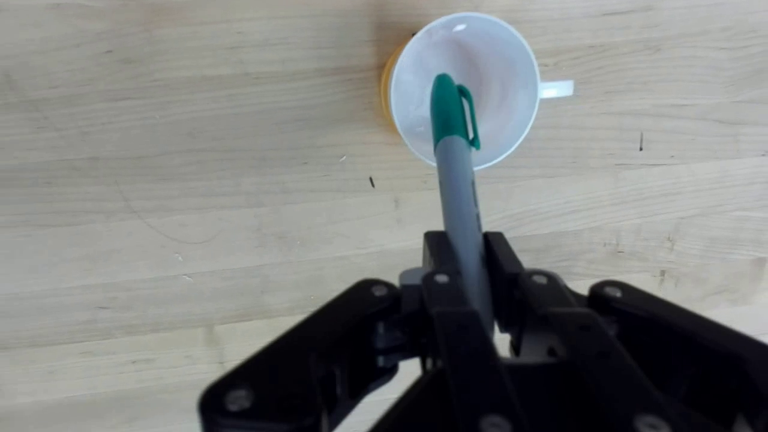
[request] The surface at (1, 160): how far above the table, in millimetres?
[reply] 0
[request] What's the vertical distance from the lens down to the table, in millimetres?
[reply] 294
